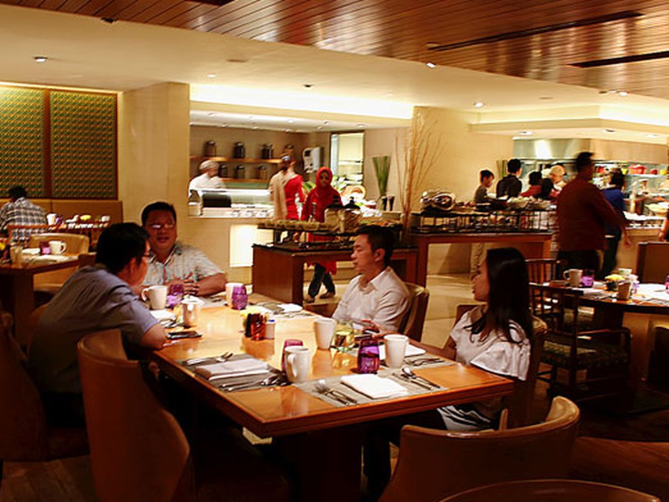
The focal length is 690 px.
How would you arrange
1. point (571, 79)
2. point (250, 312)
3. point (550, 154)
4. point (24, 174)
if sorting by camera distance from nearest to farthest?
1. point (250, 312)
2. point (571, 79)
3. point (24, 174)
4. point (550, 154)

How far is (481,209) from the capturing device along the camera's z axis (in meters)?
7.01

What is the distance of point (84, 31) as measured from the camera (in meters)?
5.50

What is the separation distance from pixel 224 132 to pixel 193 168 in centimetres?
86

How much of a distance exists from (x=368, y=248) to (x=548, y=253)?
469 cm

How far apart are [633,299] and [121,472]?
354cm

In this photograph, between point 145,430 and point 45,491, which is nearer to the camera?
point 145,430

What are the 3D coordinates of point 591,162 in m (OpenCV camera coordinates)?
(2.24, -0.77, 6.00)

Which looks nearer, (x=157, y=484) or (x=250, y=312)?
(x=157, y=484)

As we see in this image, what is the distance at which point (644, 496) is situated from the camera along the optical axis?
1.23m

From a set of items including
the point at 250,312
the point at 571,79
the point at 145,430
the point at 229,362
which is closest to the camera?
the point at 145,430

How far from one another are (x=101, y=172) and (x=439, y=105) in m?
5.06

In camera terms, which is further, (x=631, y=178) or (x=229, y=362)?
(x=631, y=178)

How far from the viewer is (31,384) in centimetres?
255

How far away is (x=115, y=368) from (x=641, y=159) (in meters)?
11.6

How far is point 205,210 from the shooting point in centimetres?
938

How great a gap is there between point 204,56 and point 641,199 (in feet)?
26.7

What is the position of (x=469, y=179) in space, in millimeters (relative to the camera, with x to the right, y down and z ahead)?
(2191, -1157, 11182)

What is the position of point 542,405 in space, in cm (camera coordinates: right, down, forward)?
(139, 103, 460)

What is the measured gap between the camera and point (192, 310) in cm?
313

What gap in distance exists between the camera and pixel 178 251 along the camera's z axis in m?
4.17

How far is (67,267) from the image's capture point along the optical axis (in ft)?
17.4

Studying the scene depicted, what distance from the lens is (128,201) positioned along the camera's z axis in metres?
9.82
